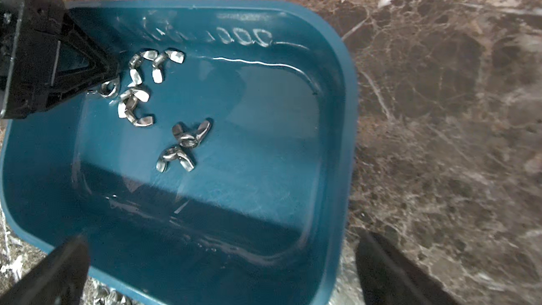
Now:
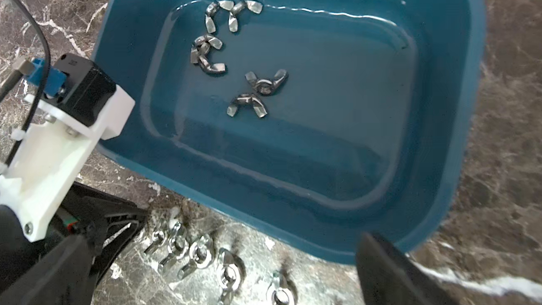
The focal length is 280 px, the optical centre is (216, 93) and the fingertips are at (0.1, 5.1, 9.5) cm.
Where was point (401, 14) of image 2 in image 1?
[307, 63]
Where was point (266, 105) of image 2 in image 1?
[193, 158]
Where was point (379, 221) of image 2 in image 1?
[301, 274]
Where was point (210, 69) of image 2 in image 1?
[138, 123]
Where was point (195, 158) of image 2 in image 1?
[128, 218]
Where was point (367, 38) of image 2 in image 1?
[282, 85]
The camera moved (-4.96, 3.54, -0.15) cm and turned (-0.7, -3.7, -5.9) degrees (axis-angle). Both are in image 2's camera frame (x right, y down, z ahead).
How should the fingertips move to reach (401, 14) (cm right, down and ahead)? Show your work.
Match in image 1: (307, 63)
Lens distortion: small
With the camera's turn undone = (307, 63) rotated by (0.7, 3.7, 5.9) degrees = (330, 69)
Parallax in x = 330 - 401 = -71 px
Pixels from centre = 330 - 216 = 114 px
Depth = (focal length · move right - pixels from centre · move ahead) / parallax = (280 · (-4.96) - 114 · (-0.15)) / (-71) = (-1388.8 - (-17.1)) / (-71) = -1371.7 / (-71) = 19.3 cm
Right of the camera ≈ 12.8 cm
Down from the camera ≈ -5.1 cm
From the fingertips = (right, down, depth) - fingertips = (12.8, -5.1, 19.3) - (0.1, 5.1, 9.5) = (12.7, -10.2, 9.8) cm
Is that point where the fingertips would close? no
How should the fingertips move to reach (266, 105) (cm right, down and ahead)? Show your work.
Match in image 1: (193, 158)
Lens distortion: small
With the camera's turn undone = (193, 158) rotated by (0.7, 3.7, 5.9) degrees = (205, 152)
Parallax in x = 205 - 266 = -61 px
Pixels from centre = 205 - 216 = -11 px
Depth = (focal length · move right - pixels from centre · move ahead) / parallax = (280 · (-4.96) - (-11) · (-0.15)) / (-61) = (-1388.8 - 1.65) / (-61) = -1390.45 / (-61) = 22.8 cm
Right of the camera = (x - centre x) · depth / focal length = (266 - 216) · 22.8 / 280 = 4.1 cm
Down from the camera = (y - centre y) · depth / focal length = (105 - 93) · 22.8 / 280 = 1.0 cm
From the fingertips = (right, down, depth) - fingertips = (4.1, 1.0, 22.8) - (0.1, 5.1, 9.5) = (4.0, -4.1, 13.3) cm
Is that point where the fingertips would close? no
